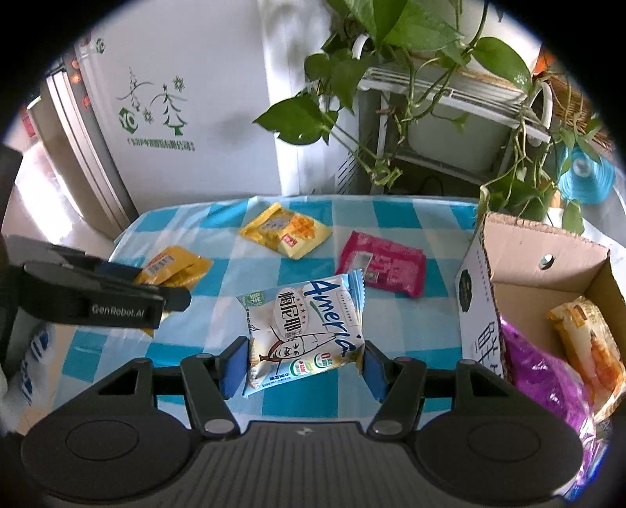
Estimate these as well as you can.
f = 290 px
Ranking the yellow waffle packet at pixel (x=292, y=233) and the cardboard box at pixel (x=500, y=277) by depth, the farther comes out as the yellow waffle packet.
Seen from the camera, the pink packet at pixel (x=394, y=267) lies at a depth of 27.2 cm.
